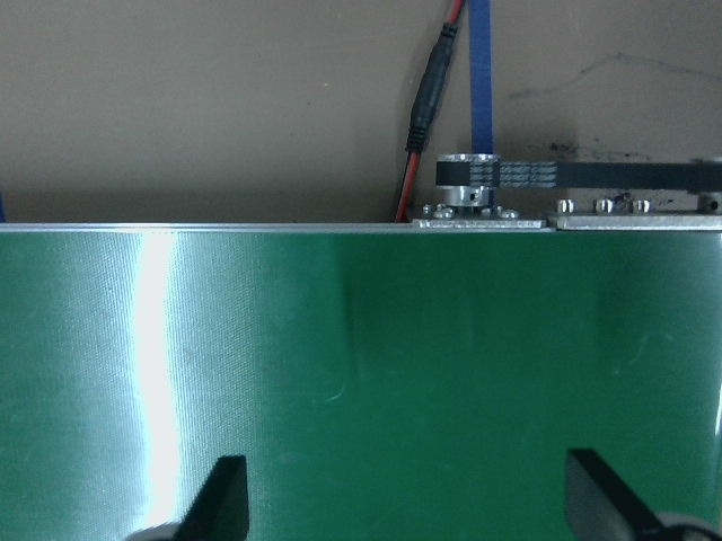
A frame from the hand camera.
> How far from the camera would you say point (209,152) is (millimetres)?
247
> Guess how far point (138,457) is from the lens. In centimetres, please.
20.3
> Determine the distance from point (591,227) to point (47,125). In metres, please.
0.244
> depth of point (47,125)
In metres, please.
0.245
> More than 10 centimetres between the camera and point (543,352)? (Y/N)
Y
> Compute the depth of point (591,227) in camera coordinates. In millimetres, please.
186
